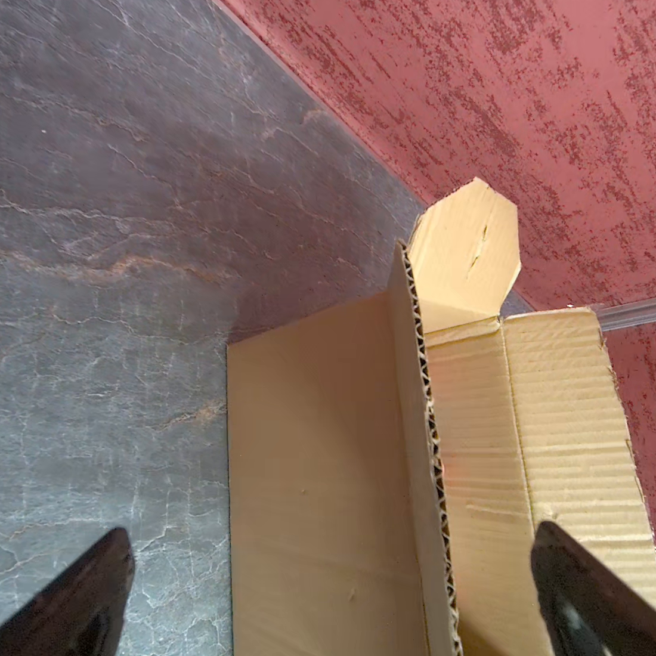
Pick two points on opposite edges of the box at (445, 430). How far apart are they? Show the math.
True size ≈ 27.0 cm
Endpoints: (229, 438), (626, 425)
Size in pixels = sqrt((626 - 229)^2 + (438 - 425)^2) = 397 px
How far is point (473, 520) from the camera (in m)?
0.298
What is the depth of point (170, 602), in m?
0.255
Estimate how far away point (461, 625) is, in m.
0.297
